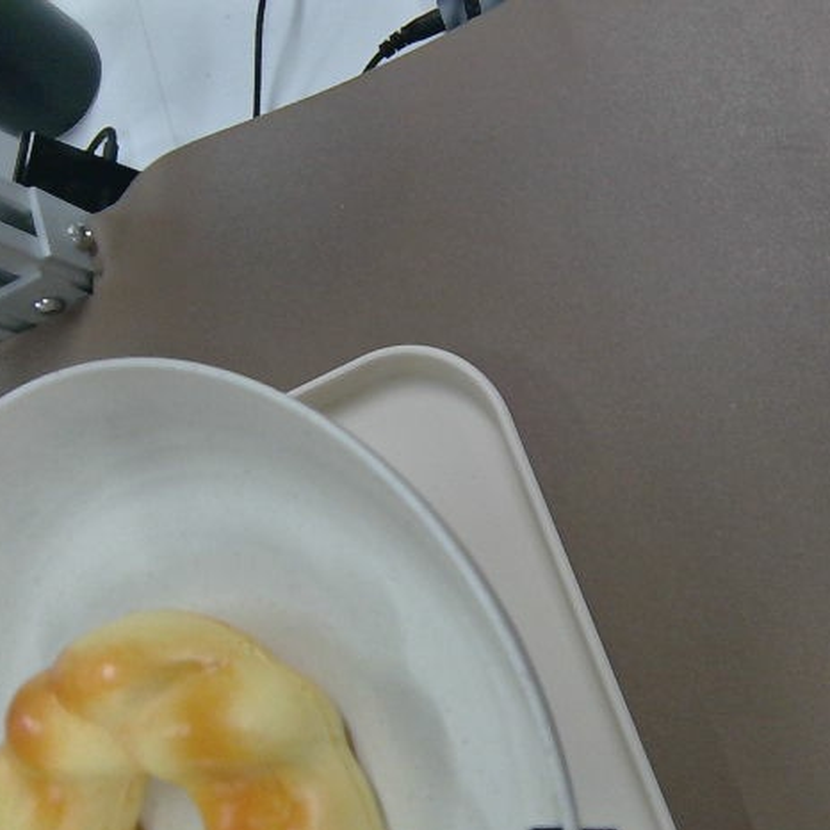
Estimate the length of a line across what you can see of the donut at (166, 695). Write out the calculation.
Physical size ≈ 7.3 cm
Opposite edges: (6, 732), (344, 732)
Apparent size = 344 - 6 = 338 px
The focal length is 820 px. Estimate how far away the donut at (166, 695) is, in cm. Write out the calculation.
Distance from the camera = focal length * physical size / apparent size = 820 * 7.3 / 338 = 17.7 cm
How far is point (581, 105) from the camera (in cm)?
25.0
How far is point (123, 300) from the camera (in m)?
0.283
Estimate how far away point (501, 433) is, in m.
0.239
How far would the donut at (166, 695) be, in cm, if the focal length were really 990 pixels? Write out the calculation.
Distance from the camera = focal length * physical size / apparent size = 990 * 7.3 / 338 = 21.4 cm
